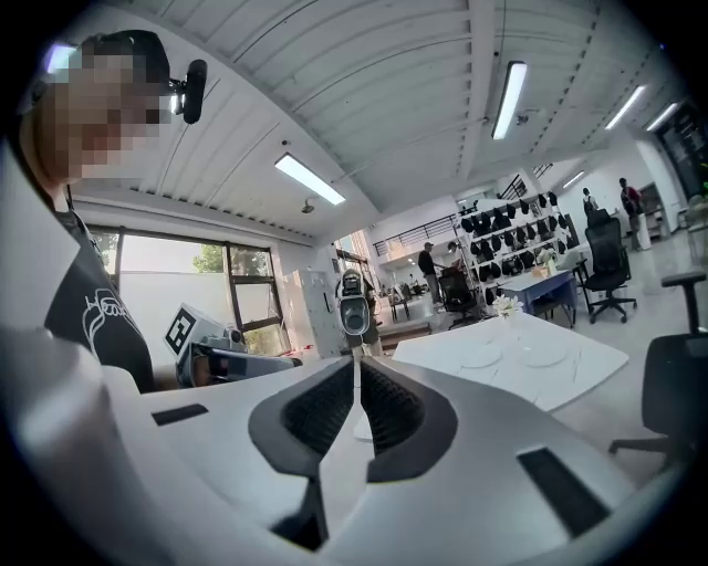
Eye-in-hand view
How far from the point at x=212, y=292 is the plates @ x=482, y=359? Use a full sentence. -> Measured in 3D, the distance from the plates @ x=482, y=359 to the point at x=212, y=292 is 10.6 feet.
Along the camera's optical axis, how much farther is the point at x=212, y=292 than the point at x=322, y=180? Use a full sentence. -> From the camera, the point at x=212, y=292 is more distant than the point at x=322, y=180 by 1.0 feet.
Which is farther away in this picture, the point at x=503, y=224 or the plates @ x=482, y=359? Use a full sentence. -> Between the point at x=503, y=224 and the plates @ x=482, y=359, the more distant from the lens is the point at x=503, y=224.
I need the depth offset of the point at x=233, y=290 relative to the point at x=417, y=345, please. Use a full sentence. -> The point at x=233, y=290 is farther from the camera than the point at x=417, y=345 by 5.3 feet.
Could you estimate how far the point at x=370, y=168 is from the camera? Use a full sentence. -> The point at x=370, y=168 is at a depth of 7.6 feet.
